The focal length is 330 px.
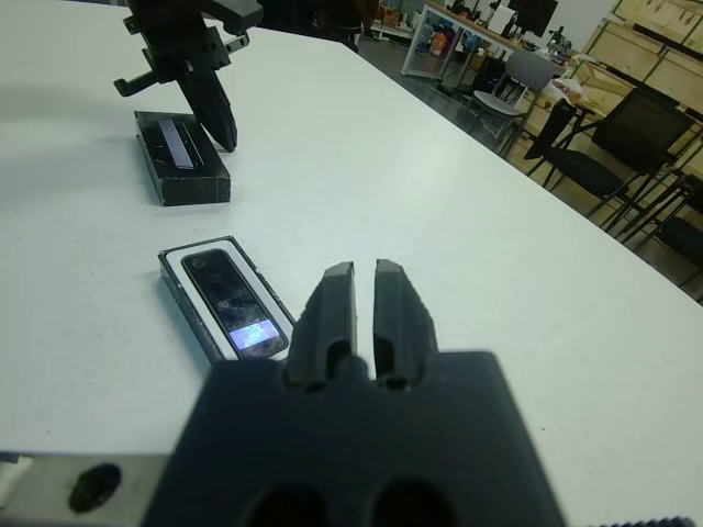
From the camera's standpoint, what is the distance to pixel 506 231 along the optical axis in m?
0.42

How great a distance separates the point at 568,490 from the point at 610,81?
12.642ft

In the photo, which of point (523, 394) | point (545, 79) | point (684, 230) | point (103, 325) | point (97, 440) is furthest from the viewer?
point (545, 79)

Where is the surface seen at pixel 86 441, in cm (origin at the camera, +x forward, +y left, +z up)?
(14.9, 12.9, -7.5)

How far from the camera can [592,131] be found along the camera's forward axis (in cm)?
264.7

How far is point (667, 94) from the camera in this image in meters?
2.69

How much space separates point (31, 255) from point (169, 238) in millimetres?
80

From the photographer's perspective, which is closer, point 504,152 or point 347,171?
point 347,171

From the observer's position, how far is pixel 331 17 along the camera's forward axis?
2.20 m

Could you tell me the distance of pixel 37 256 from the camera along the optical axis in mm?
204

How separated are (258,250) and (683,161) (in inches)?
135.57

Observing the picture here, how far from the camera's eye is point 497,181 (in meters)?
0.53

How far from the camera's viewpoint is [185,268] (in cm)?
20.6

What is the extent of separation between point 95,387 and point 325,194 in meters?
0.26

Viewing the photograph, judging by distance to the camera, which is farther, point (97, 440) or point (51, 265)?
point (51, 265)

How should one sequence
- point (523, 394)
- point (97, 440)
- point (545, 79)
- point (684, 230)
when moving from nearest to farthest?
point (97, 440), point (523, 394), point (684, 230), point (545, 79)

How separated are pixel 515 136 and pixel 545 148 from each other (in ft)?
1.90

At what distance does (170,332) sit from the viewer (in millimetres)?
198

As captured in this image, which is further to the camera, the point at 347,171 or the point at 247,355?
the point at 347,171

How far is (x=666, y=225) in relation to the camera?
2022 mm

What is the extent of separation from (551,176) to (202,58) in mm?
3196

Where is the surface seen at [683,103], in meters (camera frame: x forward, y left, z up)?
(2.597, -2.670, 1.480)

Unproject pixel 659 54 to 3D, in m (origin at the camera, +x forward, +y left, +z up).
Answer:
(2.693, -2.571, 1.969)
